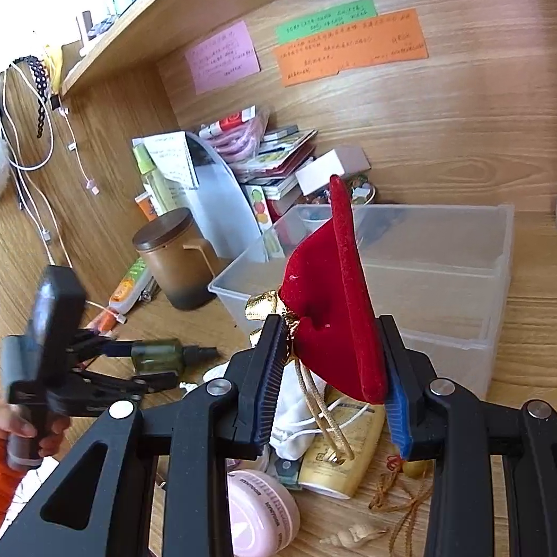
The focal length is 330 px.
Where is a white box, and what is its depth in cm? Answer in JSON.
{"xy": [342, 161], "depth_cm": 39.0}
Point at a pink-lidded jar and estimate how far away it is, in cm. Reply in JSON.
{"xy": [262, 509], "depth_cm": 13.1}
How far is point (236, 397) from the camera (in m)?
0.074
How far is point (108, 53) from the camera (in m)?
0.266
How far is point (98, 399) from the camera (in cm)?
19.3
